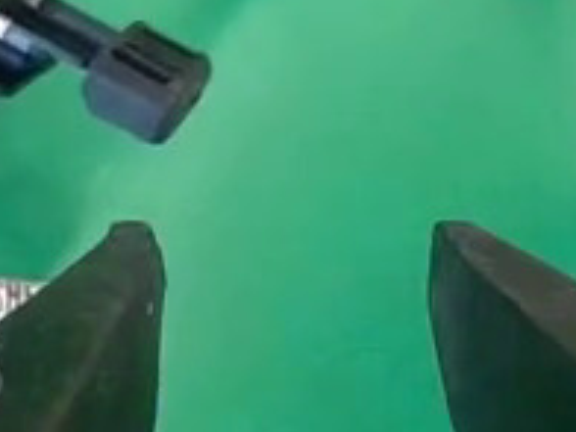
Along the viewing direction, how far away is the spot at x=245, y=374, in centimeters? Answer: 40.2 cm
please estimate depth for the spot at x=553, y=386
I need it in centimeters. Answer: 8.0 cm
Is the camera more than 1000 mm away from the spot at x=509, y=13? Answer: No
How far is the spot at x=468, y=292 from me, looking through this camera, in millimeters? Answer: 95 mm
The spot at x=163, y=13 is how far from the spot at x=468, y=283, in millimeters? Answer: 395 mm
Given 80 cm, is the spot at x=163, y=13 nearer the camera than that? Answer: Yes
